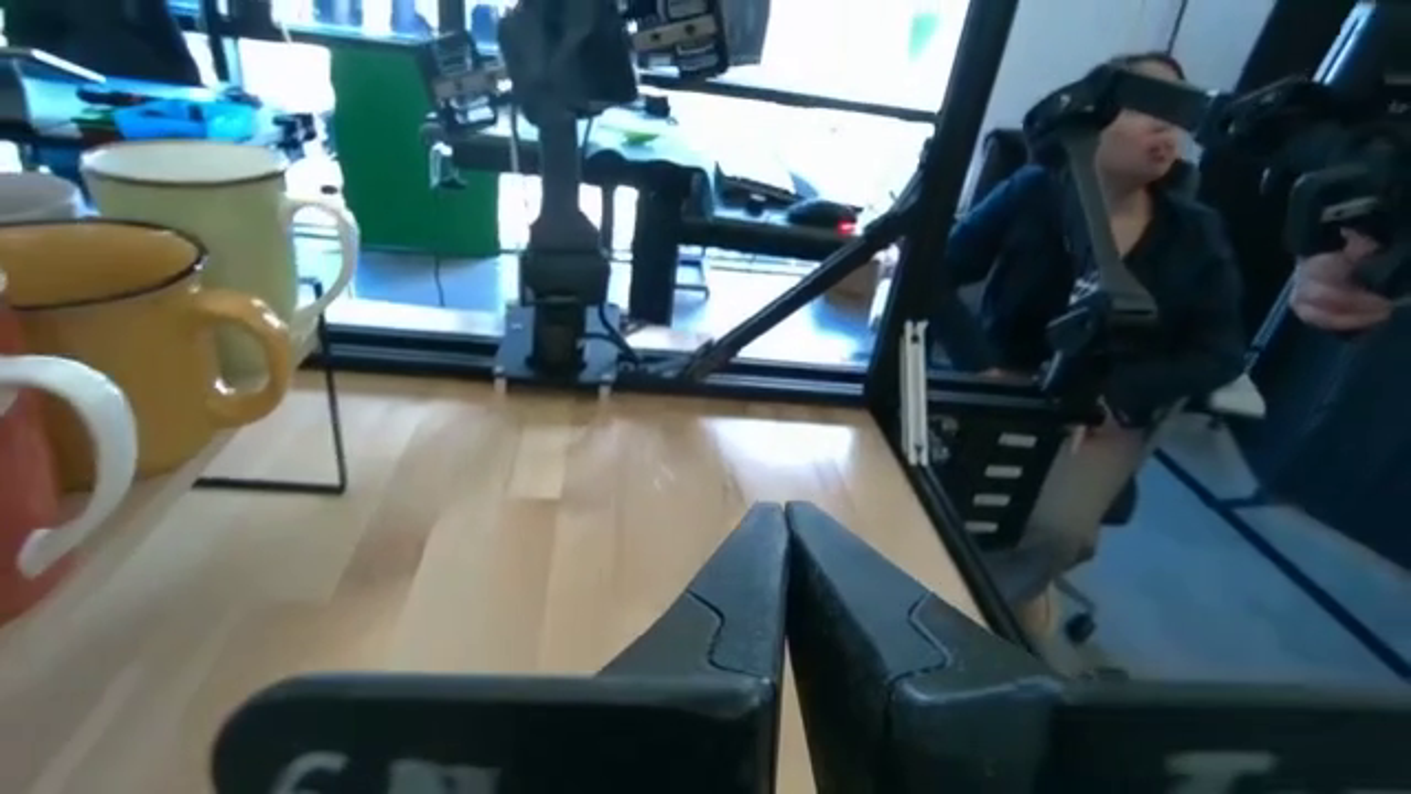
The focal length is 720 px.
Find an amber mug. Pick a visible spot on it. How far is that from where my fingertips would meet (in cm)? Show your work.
Where the fingertips would meet: at (778, 529), depth ≈ 11.0 cm
Amber mug: at (115, 307), depth ≈ 29.6 cm
Forward = object depth − fingertip depth = 29.6 − 11.0 = 18.6 cm
Right of the fingertips ≈ -26.1 cm
Down from the fingertips ≈ -6.0 cm
Distance = √(forward² + right² + down²) = √(18.6² + (-26.1)² + (-6.0)²) = 32.6 cm
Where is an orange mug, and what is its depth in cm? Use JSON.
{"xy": [36, 539], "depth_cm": 25.9}
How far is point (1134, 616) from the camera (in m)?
1.875
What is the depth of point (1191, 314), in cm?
130.8
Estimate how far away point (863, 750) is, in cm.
6.7
